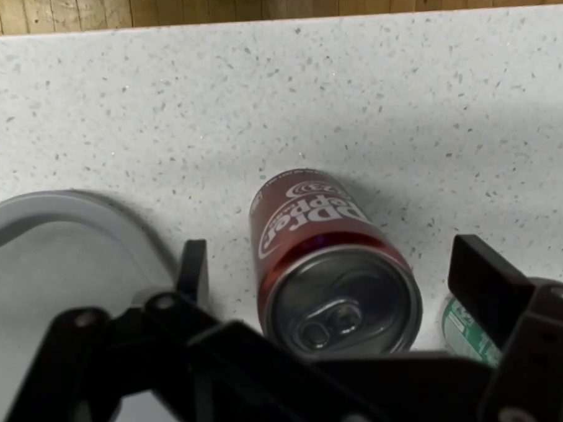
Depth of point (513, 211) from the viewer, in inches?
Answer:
Roughly 10.5 in from the viewpoint.
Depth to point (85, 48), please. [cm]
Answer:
Estimated at 21.4 cm.
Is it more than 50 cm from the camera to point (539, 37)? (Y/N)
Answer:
N
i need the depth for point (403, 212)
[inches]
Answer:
The camera is 10.2 in from point (403, 212).
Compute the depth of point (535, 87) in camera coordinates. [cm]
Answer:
It's about 24.6 cm away.
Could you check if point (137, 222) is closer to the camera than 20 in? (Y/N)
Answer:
Y
